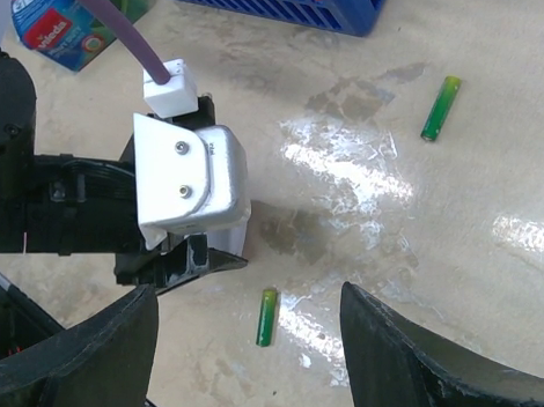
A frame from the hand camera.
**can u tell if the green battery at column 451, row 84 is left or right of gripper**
I'm going with right.

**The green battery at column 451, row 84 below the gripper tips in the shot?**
No.

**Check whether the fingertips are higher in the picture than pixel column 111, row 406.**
Yes.

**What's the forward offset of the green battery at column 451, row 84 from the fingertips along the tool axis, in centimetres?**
19.0 cm along the approach axis.

